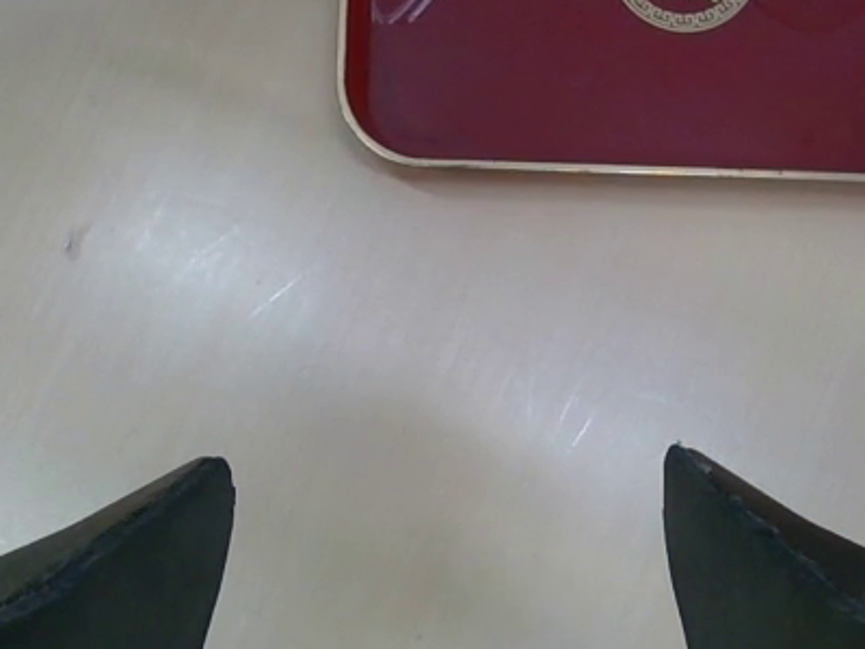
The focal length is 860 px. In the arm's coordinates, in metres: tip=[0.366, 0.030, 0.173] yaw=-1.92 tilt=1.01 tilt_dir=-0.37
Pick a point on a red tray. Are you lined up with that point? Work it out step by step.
Red tray: pixel (833, 44)
Spot straight below the gripper: (451, 475)
Error right in the picture ~ 0.137 m
Error up in the picture ~ 0.149 m
Picture right, in the arm's axes = (cos(yaw), sin(yaw)) = (cos(-1.92), sin(-1.92)) = (-0.342, -0.940)
Picture up, in the arm's axes = (-sin(yaw), cos(yaw)) = (0.940, -0.342)
Move = error right * picture right + error up * picture up = 0.137 * (-0.342, -0.940) + 0.149 * (0.940, -0.342) = (0.093, -0.180) m
New position = tip + move = (0.366, 0.030) + (0.093, -0.180) = (0.459, -0.150) m
Distance to move = sqrt(0.093**2 + (-0.180)**2) = 0.203 m
Lined up (within 0.02 m)? 0.203 >= 0.02, so no
